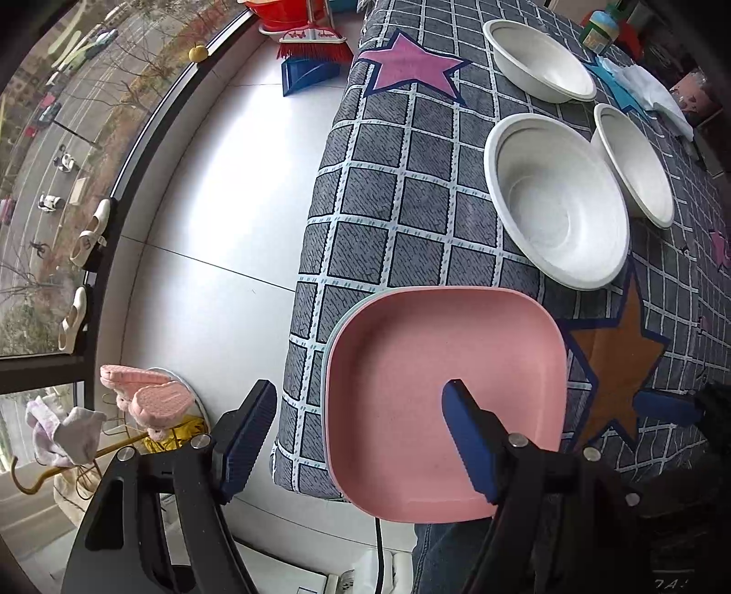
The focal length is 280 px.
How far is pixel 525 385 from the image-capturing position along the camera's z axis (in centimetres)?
15.4

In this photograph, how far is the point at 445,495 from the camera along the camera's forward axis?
0.145 meters

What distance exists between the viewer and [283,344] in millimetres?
796

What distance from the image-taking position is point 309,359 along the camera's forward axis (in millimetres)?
189

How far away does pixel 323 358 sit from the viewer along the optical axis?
185mm

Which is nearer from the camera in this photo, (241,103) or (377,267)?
(377,267)

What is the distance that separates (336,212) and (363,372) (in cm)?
11.2

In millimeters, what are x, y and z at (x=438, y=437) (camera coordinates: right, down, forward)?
(48, 79, 156)

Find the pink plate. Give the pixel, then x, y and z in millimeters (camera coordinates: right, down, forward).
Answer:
(435,393), at (44, 50, 159)

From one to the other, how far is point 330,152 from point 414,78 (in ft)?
0.373

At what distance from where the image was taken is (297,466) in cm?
18.8

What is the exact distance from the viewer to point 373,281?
0.189m

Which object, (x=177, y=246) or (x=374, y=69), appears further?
(x=177, y=246)

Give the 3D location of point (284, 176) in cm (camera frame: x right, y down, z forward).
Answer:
(-24.3, -42.3, 80.6)

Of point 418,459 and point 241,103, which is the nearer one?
point 418,459

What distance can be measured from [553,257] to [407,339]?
137 millimetres

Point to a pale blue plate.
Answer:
(336, 329)

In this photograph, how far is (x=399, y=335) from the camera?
160mm

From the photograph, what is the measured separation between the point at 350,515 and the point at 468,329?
0.955 metres
